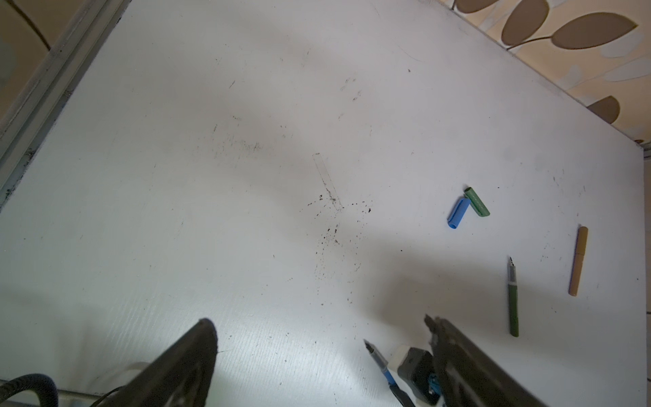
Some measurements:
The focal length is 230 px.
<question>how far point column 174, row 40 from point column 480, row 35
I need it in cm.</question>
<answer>56.7cm</answer>
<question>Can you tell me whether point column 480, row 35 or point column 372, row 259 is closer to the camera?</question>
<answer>point column 372, row 259</answer>
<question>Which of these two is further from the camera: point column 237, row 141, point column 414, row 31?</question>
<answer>point column 414, row 31</answer>
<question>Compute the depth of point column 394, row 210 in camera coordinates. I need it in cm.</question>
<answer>36.0cm</answer>
